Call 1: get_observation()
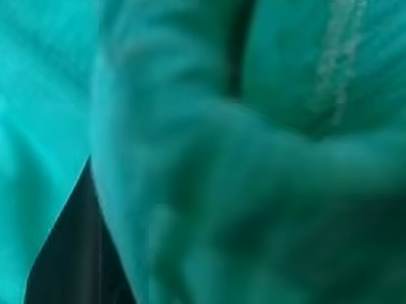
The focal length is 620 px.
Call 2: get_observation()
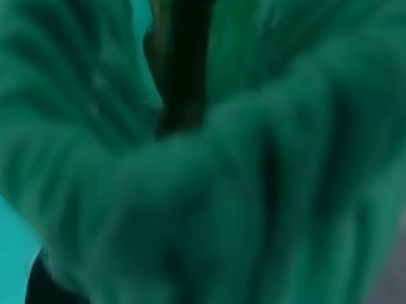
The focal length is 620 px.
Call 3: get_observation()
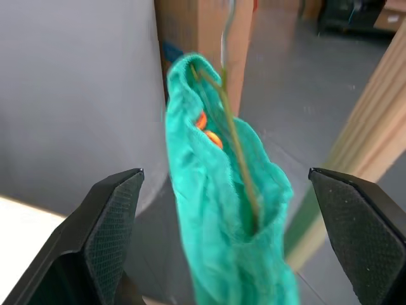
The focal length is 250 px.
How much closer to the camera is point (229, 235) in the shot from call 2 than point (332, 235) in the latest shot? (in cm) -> 2.6 cm
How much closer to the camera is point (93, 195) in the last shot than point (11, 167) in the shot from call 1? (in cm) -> 2.8 cm
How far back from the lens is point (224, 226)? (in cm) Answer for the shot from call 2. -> 6.5 cm
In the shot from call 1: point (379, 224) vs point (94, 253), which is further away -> point (379, 224)
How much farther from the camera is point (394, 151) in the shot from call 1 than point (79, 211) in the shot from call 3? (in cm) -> 2.1 cm
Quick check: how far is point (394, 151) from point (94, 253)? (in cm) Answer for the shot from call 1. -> 4.9 cm
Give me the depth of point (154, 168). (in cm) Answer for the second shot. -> 6.4 cm
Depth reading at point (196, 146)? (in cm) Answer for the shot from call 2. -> 6.7 cm
